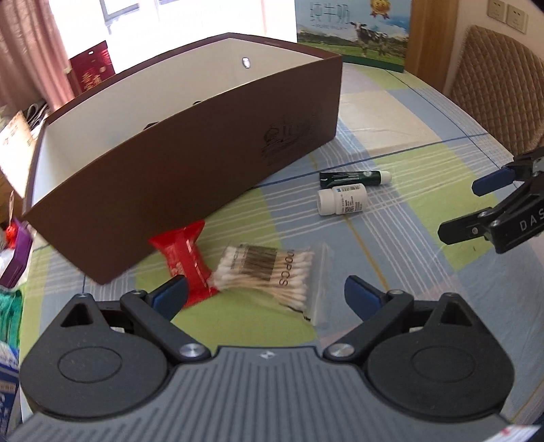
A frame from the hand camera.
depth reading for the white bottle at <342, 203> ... 23.3 cm
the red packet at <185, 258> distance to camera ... 19.4 cm
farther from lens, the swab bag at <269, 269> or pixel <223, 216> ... pixel <223, 216>
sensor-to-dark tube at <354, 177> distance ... 26.6 cm
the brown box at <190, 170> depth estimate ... 20.7 cm
